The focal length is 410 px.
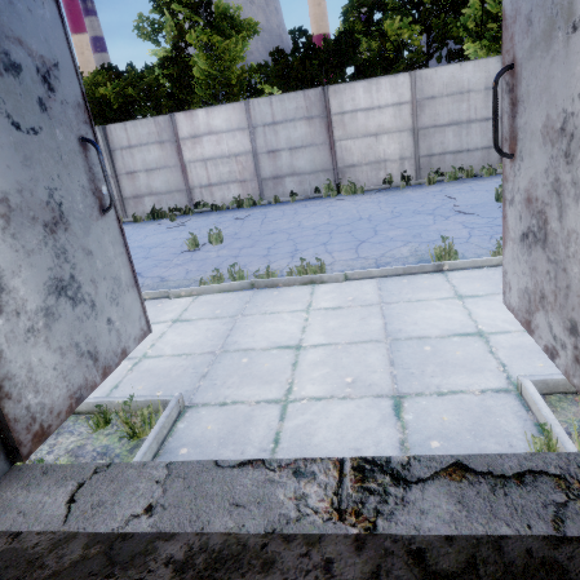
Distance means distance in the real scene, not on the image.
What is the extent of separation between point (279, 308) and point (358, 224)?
490 centimetres

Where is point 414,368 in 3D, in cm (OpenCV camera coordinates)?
(121, 76, 407)

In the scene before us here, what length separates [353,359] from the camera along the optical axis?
4400 mm

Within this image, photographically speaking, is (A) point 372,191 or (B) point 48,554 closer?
(B) point 48,554

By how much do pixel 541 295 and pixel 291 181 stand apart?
14.1 m

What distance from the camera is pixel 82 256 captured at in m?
2.23

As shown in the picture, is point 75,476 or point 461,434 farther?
point 461,434

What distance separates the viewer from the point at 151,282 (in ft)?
26.9

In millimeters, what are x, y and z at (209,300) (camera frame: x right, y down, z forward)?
(-1292, 150, 6740)

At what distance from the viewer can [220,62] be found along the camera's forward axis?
1483 centimetres

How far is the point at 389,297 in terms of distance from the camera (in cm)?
573

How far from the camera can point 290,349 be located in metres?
4.82

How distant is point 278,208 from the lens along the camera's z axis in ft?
46.2

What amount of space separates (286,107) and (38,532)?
14893 millimetres

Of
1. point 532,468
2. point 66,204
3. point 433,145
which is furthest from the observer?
point 433,145

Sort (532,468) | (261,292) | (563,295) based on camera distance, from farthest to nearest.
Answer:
1. (261,292)
2. (563,295)
3. (532,468)

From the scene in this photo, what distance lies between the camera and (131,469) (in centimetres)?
166

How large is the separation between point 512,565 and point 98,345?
81.5 inches

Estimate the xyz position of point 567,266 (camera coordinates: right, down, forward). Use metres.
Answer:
(1.08, -0.09, 1.59)

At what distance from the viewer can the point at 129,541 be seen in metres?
1.36

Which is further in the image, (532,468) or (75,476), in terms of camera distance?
(75,476)

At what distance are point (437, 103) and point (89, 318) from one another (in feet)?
47.1

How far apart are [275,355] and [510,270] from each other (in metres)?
2.97
